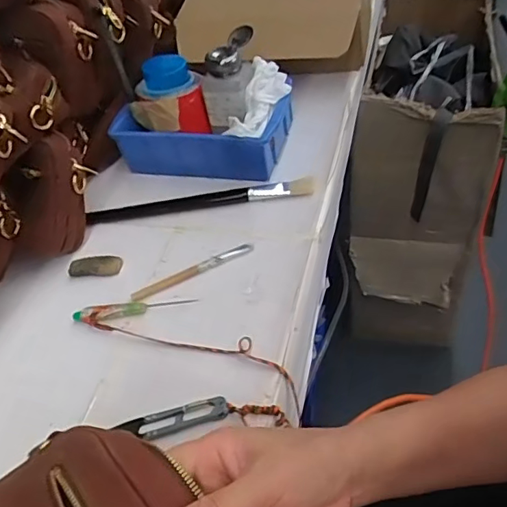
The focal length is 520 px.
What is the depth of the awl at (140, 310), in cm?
49.2
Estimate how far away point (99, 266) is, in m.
0.533
